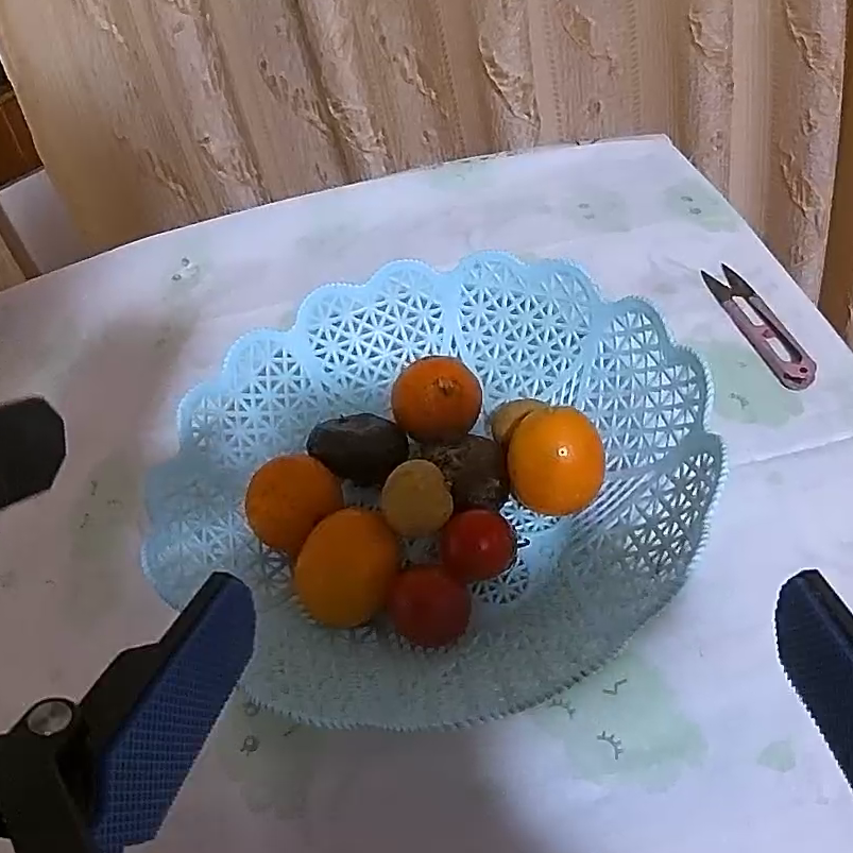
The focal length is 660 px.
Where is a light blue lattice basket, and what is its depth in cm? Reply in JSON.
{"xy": [530, 326], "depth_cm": 29.3}
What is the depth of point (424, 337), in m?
0.306
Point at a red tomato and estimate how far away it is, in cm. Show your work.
Pixel: (477, 542)
Opposite edges: (440, 544), (515, 544)
Apparent size = 515 - 440 = 75 px
Actual size: about 2.7 cm
Distance = focal length * actual size / apparent size = 660 * 2.7 / 75 = 23.8 cm
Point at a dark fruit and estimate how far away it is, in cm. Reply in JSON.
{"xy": [354, 445], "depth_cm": 26.0}
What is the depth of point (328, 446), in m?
0.260
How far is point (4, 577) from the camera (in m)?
0.266
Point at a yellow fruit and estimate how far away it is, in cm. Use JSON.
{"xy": [347, 561], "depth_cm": 21.6}
